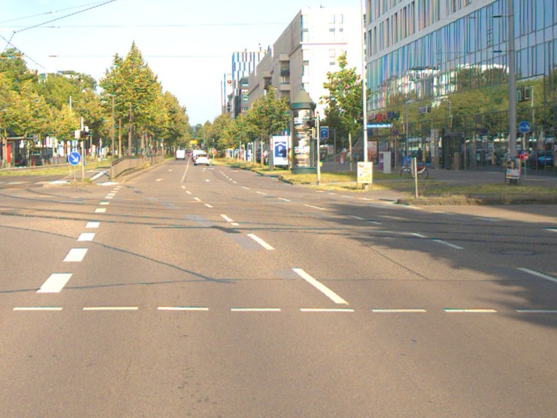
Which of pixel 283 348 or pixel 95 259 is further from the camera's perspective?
pixel 95 259

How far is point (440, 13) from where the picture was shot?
7819 centimetres

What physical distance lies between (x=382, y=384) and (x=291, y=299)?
3512 mm

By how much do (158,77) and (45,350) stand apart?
69.9m

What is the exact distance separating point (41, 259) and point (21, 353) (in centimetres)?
619

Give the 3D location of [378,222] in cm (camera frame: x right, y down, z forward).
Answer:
(210, 26, 2091)

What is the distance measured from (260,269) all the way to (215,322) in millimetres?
3945

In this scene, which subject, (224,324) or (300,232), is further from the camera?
(300,232)

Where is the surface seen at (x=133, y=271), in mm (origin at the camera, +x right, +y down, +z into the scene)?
(-1804, 736, 12164)

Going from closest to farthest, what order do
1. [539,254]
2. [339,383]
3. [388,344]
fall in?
[339,383] < [388,344] < [539,254]

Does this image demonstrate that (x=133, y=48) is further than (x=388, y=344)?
Yes

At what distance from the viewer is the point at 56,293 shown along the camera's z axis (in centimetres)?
1049

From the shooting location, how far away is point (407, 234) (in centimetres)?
1773

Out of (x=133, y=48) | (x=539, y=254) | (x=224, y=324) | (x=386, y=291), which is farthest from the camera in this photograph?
(x=133, y=48)

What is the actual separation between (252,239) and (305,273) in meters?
4.32

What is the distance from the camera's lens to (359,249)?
50.3 ft

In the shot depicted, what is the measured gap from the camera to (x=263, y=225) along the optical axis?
64.5 feet

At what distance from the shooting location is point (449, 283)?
37.8ft

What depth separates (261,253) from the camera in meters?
14.3

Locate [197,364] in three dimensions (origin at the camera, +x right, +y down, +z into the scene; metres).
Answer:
(-0.58, 1.07, 7.13)

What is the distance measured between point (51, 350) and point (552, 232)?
42.1 feet

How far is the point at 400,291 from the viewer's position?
1080 centimetres

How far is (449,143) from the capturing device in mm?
77862
